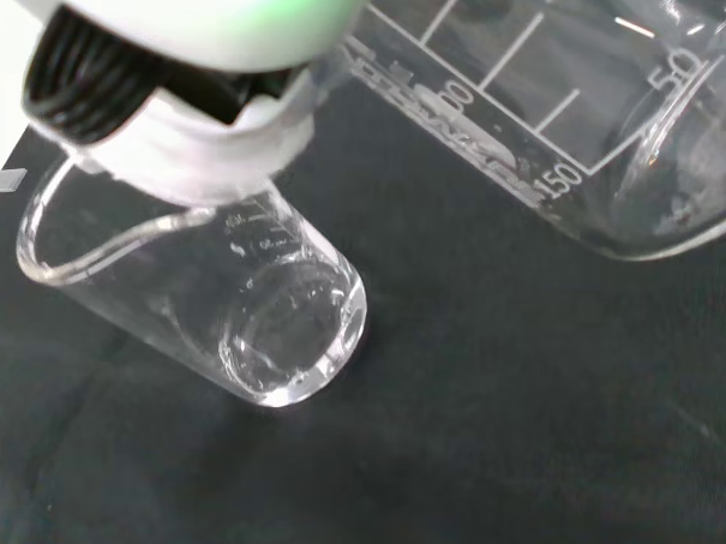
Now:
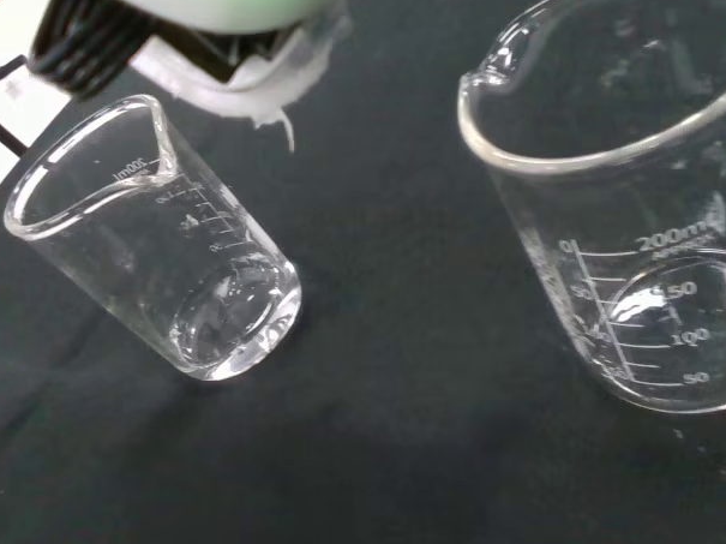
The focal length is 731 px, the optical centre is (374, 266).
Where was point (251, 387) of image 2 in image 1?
[316, 418]
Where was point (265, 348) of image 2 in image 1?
[329, 373]
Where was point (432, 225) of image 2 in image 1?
[526, 226]
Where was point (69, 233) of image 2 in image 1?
[93, 281]
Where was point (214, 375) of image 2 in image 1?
[271, 402]
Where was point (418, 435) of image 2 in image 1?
[518, 521]
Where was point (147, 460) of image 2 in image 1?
[202, 496]
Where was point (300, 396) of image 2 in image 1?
[372, 443]
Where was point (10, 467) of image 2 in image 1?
[58, 479]
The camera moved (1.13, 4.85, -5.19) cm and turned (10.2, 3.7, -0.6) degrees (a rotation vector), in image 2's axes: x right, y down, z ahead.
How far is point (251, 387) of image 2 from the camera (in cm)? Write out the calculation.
In image 1: (316, 418)
Lens distortion: small
With the camera's turn undone = (316, 418) rotated by (-10.2, -3.7, 0.6) degrees = (261, 561)
Disparity in y = 561 - 387 = 174 px
Pixels from centre = 561 - 266 = 295 px
Depth = (focal length × move down - pixels from centre × move ahead) / disparity = (731 × 4.85 - 295 × (-5.19)) / 174 = (3545.35 - (-1531.05)) / 174 = 5076.4 / 174 = 29.2 cm
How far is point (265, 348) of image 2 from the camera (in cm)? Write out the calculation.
In image 1: (329, 373)
Lens distortion: small
With the camera's turn undone = (329, 373) rotated by (-10.2, -3.7, 0.6) degrees = (276, 511)
Disparity in y = 511 - 348 = 163 px
Pixels from centre = 511 - 266 = 245 px
Depth = (focal length × move down - pixels from centre × move ahead) / disparity = (731 × 4.85 - 245 × (-5.19)) / 163 = (3545.35 - (-1271.55)) / 163 = 4816.9 / 163 = 29.6 cm
